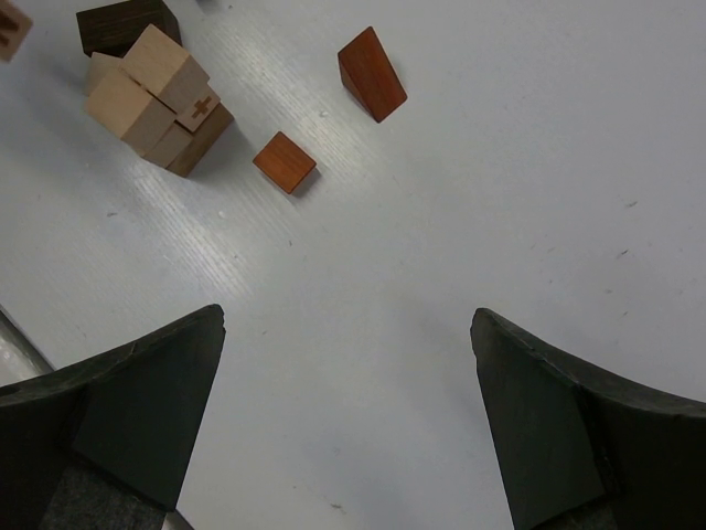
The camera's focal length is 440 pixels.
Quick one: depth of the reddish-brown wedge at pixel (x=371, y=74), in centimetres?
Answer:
about 29.7 cm
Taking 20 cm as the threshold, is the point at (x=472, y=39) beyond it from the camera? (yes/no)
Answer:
yes
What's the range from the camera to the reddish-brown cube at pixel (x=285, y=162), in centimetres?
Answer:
about 30.3 cm
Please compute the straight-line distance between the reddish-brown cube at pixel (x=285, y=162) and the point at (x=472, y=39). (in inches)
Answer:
about 6.6 in
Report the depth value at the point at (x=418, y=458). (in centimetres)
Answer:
about 31.3 cm
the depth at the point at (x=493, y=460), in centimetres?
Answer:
about 31.2 cm
